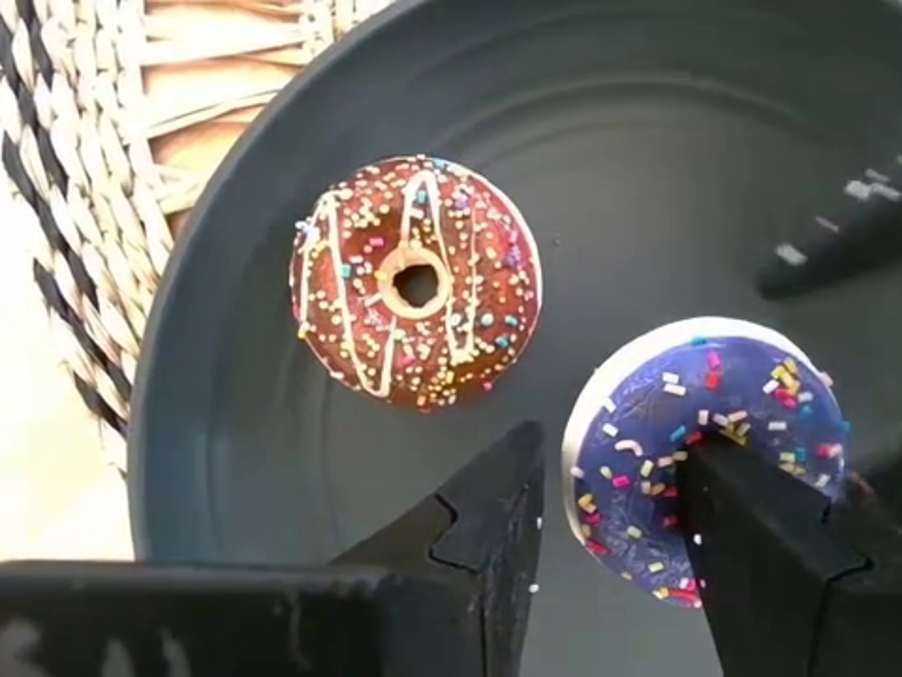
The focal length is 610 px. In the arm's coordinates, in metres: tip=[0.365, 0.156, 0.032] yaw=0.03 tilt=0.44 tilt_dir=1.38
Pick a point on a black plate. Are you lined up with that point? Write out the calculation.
Black plate: pixel (726, 170)
Spot straight below the gripper: (599, 451)
Error right in the image ≈ 0.033 m
Error up in the image ≈ 0.059 m
Image right, in the arm's axes = (cos(yaw), sin(yaw)) = (cos(0.03), sin(0.03)) = (1.000, 0.030)
Image up, in the arm's axes = (-sin(yaw), cos(yaw)) = (-0.030, 1.000)
Move = error right × image right + error up × image up = 0.033 × (1.000, 0.030) + 0.059 × (-0.030, 1.000) = (0.031, 0.060) m
New position = tip + move = (0.365, 0.156) + (0.031, 0.060) = (0.396, 0.216) m
Distance to move = √(0.031² + 0.060²) = 0.068 m
Lined up (within 0.02 m)? 0.068 ≥ 0.02, so no
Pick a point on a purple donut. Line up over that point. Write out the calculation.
Purple donut: pixel (660, 418)
Spot straight below the gripper: (599, 451)
Error right in the image ≈ 0.007 m
Error up in the image ≈ 0.007 m
Image right, in the arm's axes = (cos(yaw), sin(yaw)) = (cos(0.03), sin(0.03)) = (1.000, 0.030)
Image up, in the arm's axes = (-sin(yaw), cos(yaw)) = (-0.030, 1.000)
Move = error right × image right + error up × image up = 0.007 × (1.000, 0.030) + 0.007 × (-0.030, 1.000) = (0.007, 0.007) m
New position = tip + move = (0.365, 0.156) + (0.007, 0.007) = (0.372, 0.163) m
Distance to move = √(0.007² + 0.007²) = 0.010 m
Already lined up (within 0.02 m)? 0.010 < 0.02, so yes
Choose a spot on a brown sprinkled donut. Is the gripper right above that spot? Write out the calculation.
Brown sprinkled donut: pixel (414, 283)
Spot straight below the gripper: (599, 451)
Error right in the image ≈ -0.034 m
Error up in the image ≈ 0.033 m
Image right, in the arm's axes = (cos(yaw), sin(yaw)) = (cos(0.03), sin(0.03)) = (1.000, 0.030)
Image up, in the arm's axes = (-sin(yaw), cos(yaw)) = (-0.030, 1.000)
Move = error right × image right + error up × image up = -0.034 × (1.000, 0.030) + 0.033 × (-0.030, 1.000) = (-0.035, 0.032) m
New position = tip + move = (0.365, 0.156) + (-0.035, 0.032) = (0.330, 0.188) m
Distance to move = √((-0.035)² + 0.032²) = 0.047 m
Lined up (within 0.02 m)? 0.047 ≥ 0.02, so no
